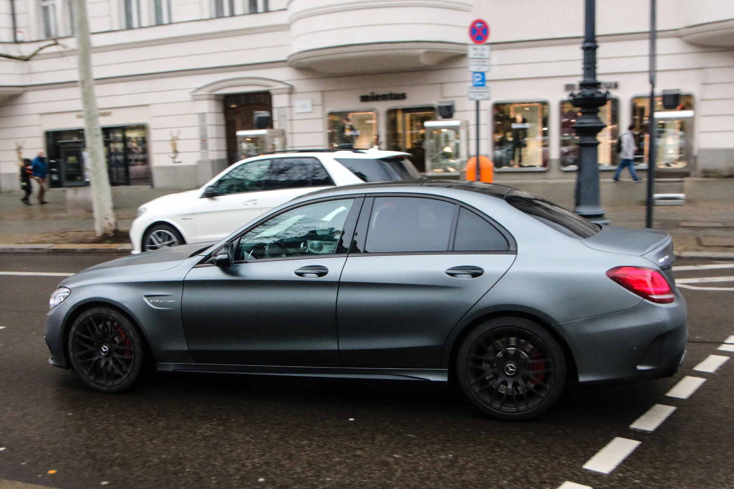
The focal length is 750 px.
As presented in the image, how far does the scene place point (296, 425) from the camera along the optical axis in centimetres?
476

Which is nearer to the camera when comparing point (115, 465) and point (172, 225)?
point (115, 465)

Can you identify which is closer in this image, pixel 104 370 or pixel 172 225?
pixel 104 370

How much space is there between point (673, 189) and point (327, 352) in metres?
13.5

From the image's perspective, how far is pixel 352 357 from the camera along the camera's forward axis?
485cm

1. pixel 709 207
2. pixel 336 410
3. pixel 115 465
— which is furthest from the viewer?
pixel 709 207

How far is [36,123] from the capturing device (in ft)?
91.9

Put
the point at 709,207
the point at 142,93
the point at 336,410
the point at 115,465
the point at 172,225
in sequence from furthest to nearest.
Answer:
the point at 142,93
the point at 709,207
the point at 172,225
the point at 336,410
the point at 115,465

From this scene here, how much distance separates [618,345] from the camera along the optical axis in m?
4.39

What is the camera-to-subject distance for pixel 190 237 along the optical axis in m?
10.9

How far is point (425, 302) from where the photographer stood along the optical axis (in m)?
4.66

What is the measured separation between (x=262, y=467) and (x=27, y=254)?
11385 millimetres

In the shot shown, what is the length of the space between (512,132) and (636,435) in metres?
18.2

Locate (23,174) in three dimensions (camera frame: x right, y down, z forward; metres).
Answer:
(-11.57, -2.35, 24.98)

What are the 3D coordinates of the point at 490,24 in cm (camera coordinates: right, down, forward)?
(347, -619, 2143)

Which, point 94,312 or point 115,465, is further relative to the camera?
point 94,312

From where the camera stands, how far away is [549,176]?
21.7 metres

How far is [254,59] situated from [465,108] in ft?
23.2

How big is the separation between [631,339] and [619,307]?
0.64 feet

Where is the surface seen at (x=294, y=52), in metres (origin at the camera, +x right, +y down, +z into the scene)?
(-2.12, -5.58, 21.89)

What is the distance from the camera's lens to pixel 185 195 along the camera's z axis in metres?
11.2

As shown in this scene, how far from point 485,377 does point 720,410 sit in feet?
5.06

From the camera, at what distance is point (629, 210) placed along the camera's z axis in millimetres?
15807
